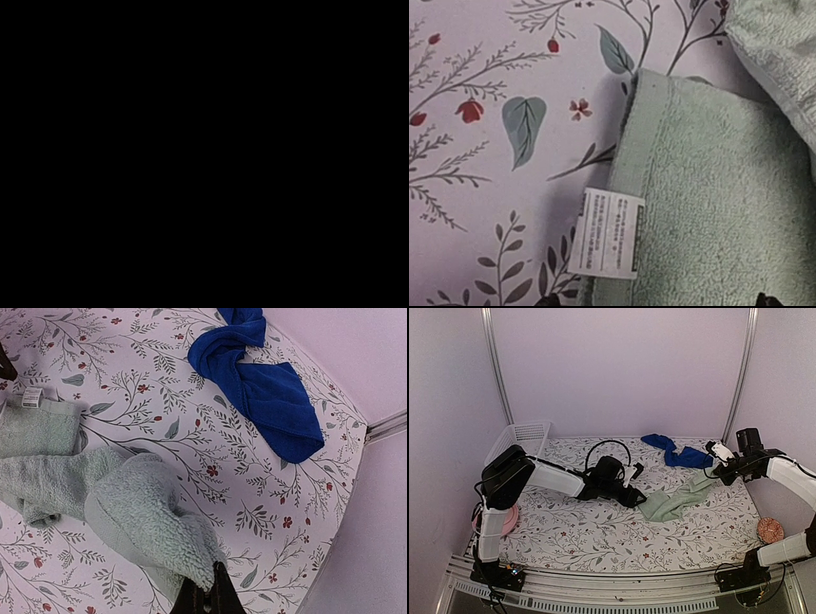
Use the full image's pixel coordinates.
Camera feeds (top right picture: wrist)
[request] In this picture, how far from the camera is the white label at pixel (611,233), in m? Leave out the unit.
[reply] 0.124
